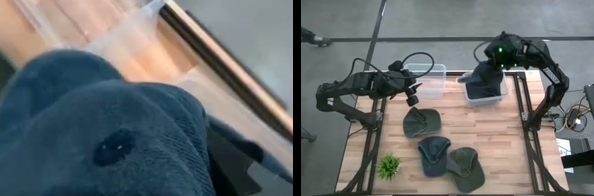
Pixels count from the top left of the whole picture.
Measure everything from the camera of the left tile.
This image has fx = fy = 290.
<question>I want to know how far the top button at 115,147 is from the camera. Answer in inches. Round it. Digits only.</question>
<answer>3</answer>
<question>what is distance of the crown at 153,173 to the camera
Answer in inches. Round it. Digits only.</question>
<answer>3</answer>
